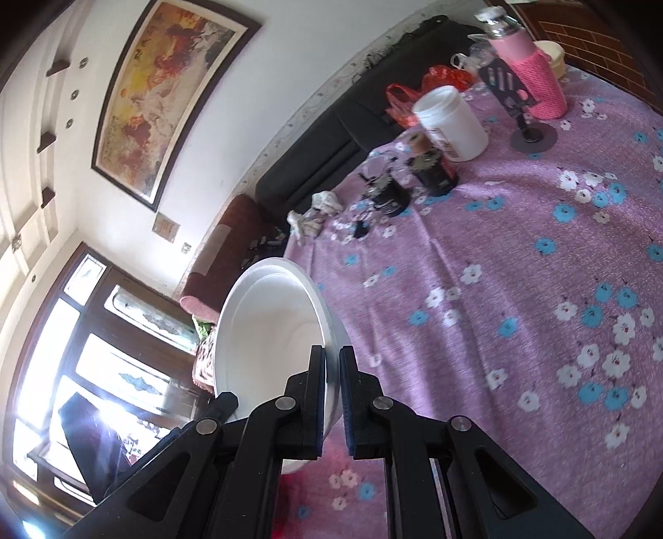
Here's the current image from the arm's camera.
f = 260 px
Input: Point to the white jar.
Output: (451, 124)
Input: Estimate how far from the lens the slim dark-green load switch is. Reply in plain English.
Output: I'd need a view that shows the slim dark-green load switch, and this one doesn't.
